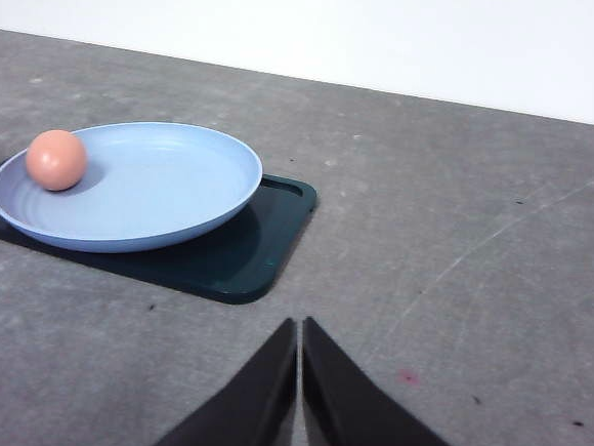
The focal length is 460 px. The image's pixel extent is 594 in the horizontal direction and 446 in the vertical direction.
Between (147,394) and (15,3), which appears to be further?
(15,3)

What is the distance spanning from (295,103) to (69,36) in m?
0.449

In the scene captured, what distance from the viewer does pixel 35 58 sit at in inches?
27.15

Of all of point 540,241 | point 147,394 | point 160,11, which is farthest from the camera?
point 160,11

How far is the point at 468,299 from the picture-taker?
325 mm

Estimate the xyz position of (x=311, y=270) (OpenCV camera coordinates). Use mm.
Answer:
(11, 34, 337)

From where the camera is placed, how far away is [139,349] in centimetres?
26.3

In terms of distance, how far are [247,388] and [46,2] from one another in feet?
2.947

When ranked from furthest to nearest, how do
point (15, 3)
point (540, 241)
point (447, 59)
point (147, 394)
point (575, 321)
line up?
point (15, 3) → point (447, 59) → point (540, 241) → point (575, 321) → point (147, 394)

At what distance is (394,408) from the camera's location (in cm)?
7.8

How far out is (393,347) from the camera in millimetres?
283

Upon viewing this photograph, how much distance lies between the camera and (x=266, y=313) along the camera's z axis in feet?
0.973

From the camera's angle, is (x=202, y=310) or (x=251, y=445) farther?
(x=202, y=310)

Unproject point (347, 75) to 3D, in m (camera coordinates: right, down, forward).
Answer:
(0.079, -0.230, 0.721)

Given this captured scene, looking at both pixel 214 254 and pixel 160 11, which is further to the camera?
pixel 160 11

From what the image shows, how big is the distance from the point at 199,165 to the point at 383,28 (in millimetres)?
402

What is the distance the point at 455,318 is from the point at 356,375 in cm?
24.0

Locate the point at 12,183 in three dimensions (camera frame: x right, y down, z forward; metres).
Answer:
(-0.218, -0.031, 0.357)

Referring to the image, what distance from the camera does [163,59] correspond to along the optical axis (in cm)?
75.5

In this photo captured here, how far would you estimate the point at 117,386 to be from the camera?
24.2cm

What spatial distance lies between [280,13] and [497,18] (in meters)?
0.307

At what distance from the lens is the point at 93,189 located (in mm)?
383

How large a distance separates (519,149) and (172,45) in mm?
553
